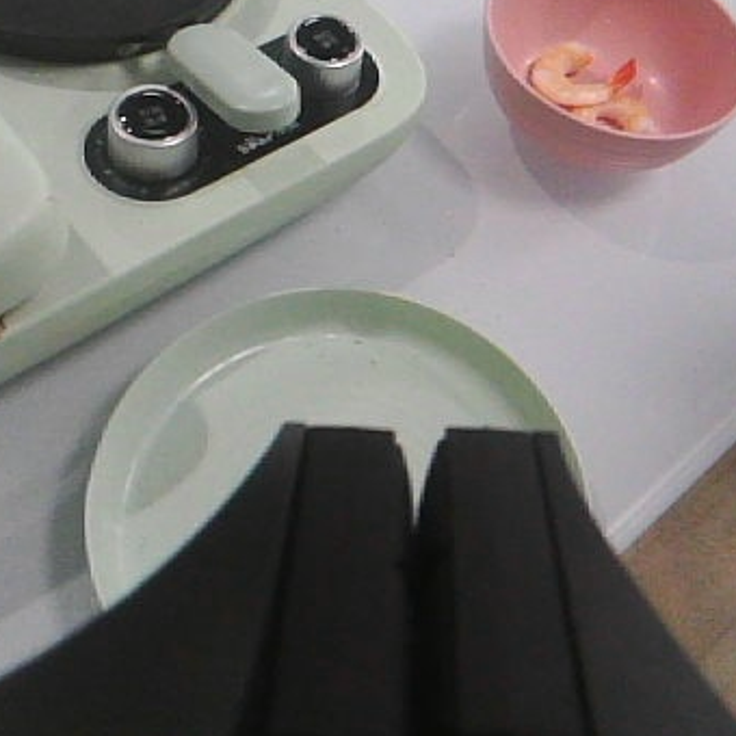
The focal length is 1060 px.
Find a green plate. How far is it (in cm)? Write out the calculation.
Position in the image: (312, 356)
Opposite edges: (92, 480), (507, 356)
Size in the image = √((507 − 92)² + (480 − 356)²) = 433 px
Actual size ≈ 16.9 cm
Depth = focal length × actual size / size in the image = 1060 × 16.9 / 433 = 41.4 cm
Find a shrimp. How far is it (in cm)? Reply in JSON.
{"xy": [561, 61], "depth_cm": 56.1}
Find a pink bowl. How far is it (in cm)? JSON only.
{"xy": [620, 3], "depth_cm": 56.9}
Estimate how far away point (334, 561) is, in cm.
8.9
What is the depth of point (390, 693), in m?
0.07
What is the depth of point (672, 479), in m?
0.45
